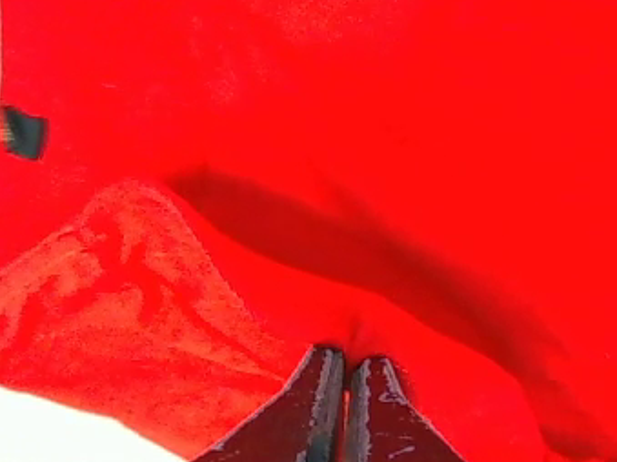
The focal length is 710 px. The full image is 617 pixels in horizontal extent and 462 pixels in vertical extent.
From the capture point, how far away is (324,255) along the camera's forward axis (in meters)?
0.28

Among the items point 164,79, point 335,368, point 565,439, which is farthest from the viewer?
point 565,439

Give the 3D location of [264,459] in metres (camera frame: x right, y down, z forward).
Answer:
(-0.005, 0.027, 0.083)

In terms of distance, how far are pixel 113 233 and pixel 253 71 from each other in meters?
0.08

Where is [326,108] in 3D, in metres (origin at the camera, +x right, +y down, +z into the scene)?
(0.007, -0.045, 0.265)

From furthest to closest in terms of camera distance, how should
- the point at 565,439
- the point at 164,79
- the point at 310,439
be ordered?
the point at 565,439 → the point at 164,79 → the point at 310,439

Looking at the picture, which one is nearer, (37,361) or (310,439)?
(310,439)

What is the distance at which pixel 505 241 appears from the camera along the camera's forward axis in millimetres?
271

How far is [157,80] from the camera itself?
269 mm

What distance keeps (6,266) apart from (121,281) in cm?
4.4

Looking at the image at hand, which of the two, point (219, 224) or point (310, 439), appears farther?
point (219, 224)

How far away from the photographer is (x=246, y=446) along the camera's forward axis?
8.8cm

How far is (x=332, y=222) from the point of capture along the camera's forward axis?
0.28 metres

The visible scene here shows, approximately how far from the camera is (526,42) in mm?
247

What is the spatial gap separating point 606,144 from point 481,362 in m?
0.10

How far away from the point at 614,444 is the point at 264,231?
171 mm

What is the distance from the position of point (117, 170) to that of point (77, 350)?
0.253 feet

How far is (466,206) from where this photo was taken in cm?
26.9

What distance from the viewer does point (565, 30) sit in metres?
0.24

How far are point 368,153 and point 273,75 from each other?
0.146 ft

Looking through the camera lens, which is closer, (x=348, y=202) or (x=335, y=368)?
(x=335, y=368)

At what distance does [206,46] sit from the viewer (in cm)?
26.4

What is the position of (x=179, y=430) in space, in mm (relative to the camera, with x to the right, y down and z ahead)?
(-53, 82, 297)
